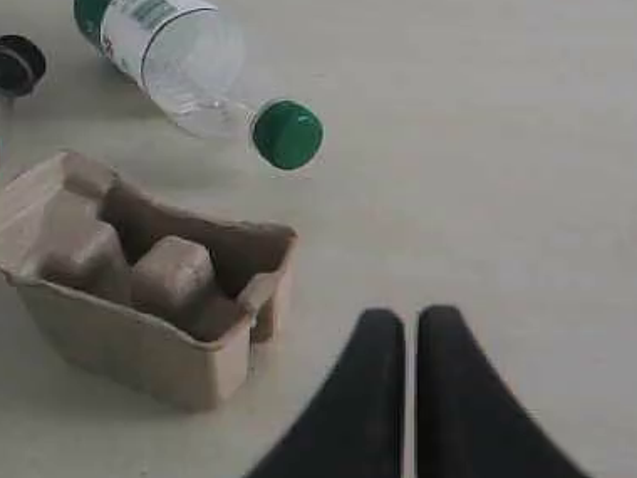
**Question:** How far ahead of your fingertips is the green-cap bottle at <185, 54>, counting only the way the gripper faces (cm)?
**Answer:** Looks like 34.1 cm.

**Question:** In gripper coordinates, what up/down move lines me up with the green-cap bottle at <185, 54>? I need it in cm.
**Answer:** Shift 3.9 cm down.

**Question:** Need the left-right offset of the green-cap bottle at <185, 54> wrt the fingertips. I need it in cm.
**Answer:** 12.2 cm left or so.

